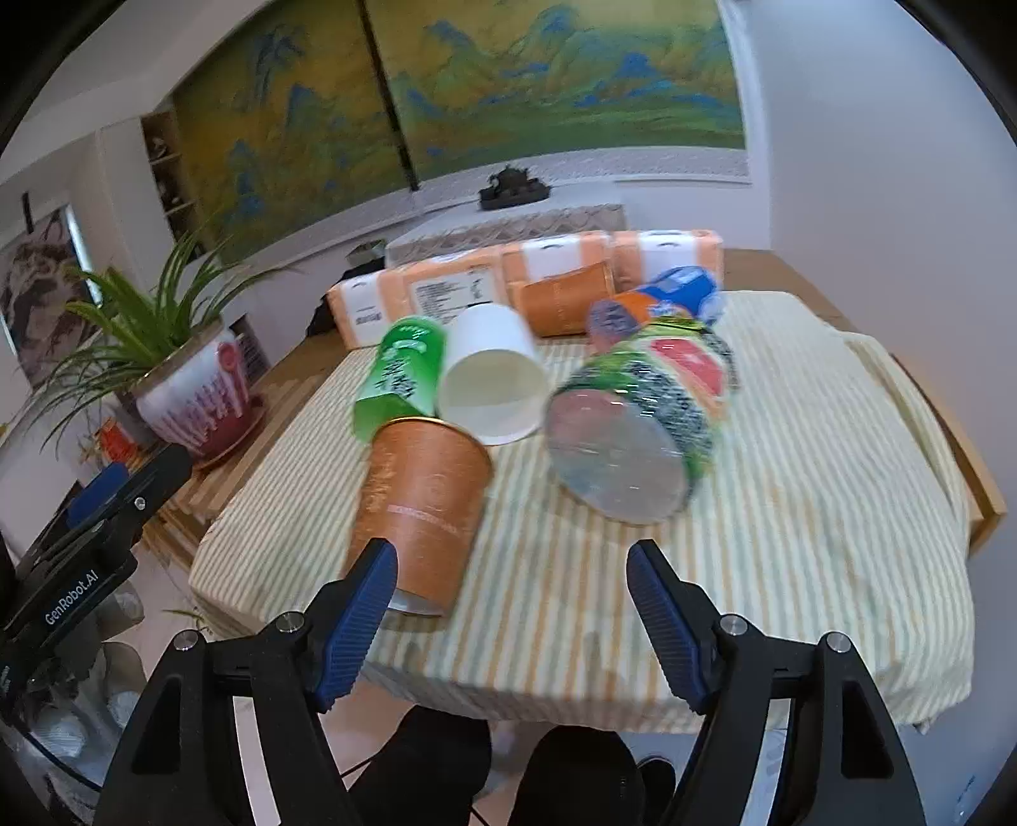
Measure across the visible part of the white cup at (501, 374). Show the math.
Actual size ~ 6.4 cm
Edge pixels: (444, 369), (547, 379)
Size in pixels = sqrt((547 - 444)**2 + (379 - 369)**2) = 103 px
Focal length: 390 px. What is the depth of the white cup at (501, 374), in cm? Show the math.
Depth = focal length * actual size / size in pixels = 390 * 6.4 / 103 = 24.2 cm
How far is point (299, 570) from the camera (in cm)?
22.1
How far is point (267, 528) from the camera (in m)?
0.256
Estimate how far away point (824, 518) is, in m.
0.167
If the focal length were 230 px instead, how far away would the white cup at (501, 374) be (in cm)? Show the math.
Depth = focal length * actual size / size in pixels = 230 * 6.4 / 103 = 14.3 cm
